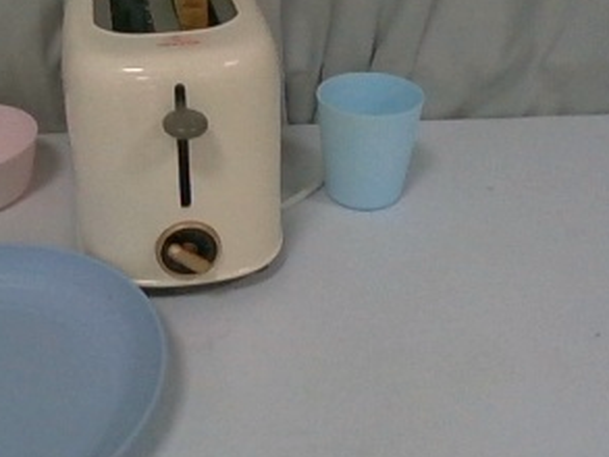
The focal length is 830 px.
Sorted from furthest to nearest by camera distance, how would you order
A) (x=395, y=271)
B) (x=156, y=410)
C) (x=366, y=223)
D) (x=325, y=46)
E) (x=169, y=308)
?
(x=325, y=46)
(x=366, y=223)
(x=395, y=271)
(x=169, y=308)
(x=156, y=410)

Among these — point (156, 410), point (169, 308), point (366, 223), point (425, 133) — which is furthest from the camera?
point (425, 133)

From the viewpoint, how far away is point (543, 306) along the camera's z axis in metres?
0.549

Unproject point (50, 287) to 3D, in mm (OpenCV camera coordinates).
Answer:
(-160, 38, 511)

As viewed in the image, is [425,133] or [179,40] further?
[425,133]

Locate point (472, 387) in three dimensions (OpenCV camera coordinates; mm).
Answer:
(92, 88, 484)

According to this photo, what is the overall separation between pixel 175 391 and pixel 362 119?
23.2 cm

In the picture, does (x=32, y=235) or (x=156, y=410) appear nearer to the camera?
(x=156, y=410)

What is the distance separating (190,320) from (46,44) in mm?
274

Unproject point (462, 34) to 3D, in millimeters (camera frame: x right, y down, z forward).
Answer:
(128, -160, 695)

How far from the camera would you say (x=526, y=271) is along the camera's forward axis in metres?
0.579

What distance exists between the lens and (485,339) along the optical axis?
0.518 meters

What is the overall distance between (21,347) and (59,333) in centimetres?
2.4

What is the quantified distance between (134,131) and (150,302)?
0.392 feet

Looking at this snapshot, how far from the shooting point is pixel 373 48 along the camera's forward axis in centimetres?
69.0

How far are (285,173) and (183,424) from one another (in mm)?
271

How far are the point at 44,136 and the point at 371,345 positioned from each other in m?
0.359

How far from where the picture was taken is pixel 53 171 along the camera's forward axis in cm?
65.2

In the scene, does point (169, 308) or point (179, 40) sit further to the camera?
point (169, 308)

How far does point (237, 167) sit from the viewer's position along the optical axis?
1.603 ft

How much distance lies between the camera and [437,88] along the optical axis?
73.1cm

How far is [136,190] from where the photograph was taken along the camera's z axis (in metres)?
0.479

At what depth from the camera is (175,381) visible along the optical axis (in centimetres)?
46.9
